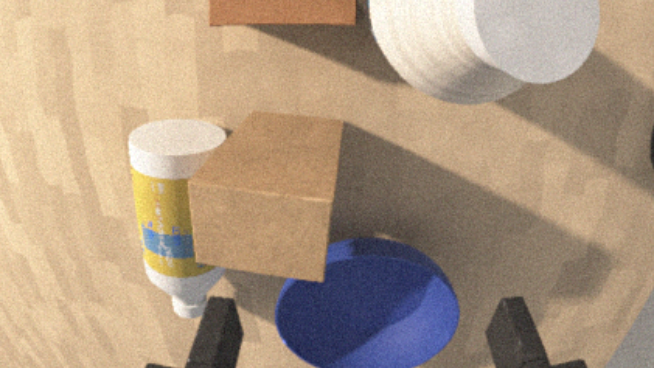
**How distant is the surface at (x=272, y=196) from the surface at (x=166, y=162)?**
roughly 9 centimetres

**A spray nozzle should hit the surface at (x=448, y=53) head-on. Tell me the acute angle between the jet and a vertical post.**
roughly 59°

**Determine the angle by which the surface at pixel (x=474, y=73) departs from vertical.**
roughly 31°

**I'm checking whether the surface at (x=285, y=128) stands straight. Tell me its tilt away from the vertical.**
roughly 0°

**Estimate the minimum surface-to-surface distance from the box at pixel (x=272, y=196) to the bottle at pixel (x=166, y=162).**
roughly 1 centimetre

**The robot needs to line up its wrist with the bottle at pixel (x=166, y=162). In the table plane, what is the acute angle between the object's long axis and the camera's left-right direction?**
roughly 82°

